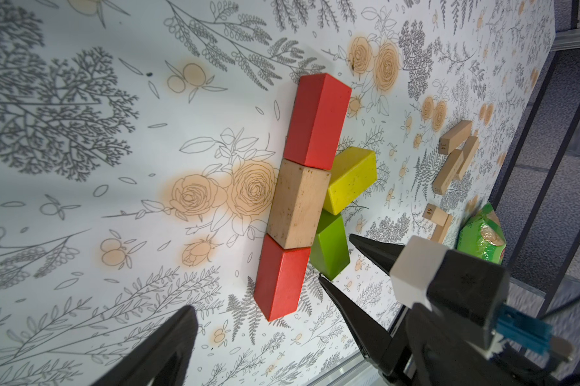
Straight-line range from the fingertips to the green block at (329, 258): 0.105 metres.
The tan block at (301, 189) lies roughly 0.078 metres from the fingertips.
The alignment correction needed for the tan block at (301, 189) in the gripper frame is 0.002 metres right and 0.020 metres up.
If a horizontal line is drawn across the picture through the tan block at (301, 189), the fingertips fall below it.
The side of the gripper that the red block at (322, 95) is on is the right.
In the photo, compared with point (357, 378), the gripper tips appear higher.
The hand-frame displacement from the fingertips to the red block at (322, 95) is 0.016 metres right, 0.076 metres up and 0.092 metres forward.
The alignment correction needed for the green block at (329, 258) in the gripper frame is 0.027 metres right and 0.051 metres down.
